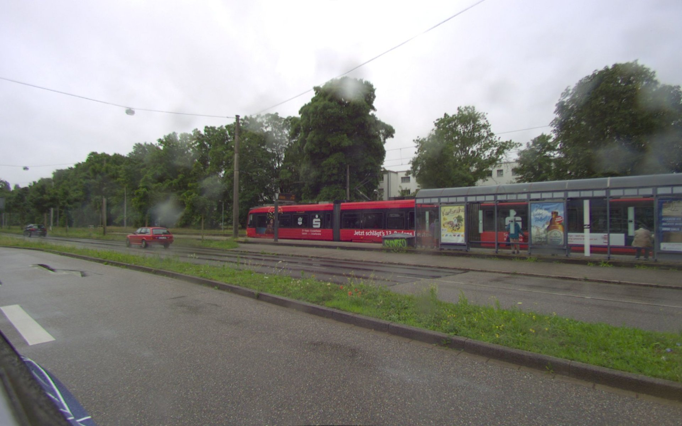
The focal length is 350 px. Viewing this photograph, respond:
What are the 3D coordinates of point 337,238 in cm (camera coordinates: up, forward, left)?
(-212, 2876, -17)

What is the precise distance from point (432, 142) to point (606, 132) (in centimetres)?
1855

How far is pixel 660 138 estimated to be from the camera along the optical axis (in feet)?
123

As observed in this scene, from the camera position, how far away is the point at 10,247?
2188 centimetres

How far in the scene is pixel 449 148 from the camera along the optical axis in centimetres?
4540

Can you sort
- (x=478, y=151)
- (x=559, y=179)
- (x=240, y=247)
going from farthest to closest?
1. (x=478, y=151)
2. (x=559, y=179)
3. (x=240, y=247)

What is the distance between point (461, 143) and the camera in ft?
191

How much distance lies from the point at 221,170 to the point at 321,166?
22.8 metres

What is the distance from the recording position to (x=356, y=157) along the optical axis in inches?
1668

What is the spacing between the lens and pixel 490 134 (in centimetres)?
5536

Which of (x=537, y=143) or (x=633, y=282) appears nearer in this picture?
(x=633, y=282)

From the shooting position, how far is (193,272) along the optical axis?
9339 millimetres

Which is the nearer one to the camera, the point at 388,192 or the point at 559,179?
the point at 559,179

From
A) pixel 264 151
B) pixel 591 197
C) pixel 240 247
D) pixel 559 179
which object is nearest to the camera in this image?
pixel 591 197

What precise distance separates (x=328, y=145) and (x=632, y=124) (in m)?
32.5

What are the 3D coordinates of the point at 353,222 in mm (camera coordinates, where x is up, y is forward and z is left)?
(-906, 30501, -1532)

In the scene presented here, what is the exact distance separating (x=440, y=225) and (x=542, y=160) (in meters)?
44.3

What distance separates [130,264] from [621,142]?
45546 mm

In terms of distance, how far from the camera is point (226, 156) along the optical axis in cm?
5197

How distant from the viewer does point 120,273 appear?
1039cm

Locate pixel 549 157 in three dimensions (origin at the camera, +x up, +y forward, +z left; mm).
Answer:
(7946, 53006, -31969)

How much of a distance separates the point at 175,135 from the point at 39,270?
6478cm

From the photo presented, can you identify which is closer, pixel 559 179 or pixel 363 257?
pixel 363 257
